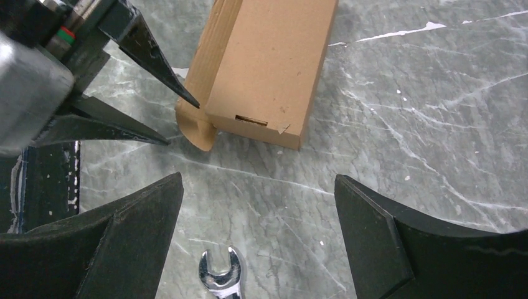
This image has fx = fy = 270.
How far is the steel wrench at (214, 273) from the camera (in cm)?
26.4
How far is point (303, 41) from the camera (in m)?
0.256
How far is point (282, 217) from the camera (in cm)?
27.2
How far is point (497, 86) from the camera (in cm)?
28.4
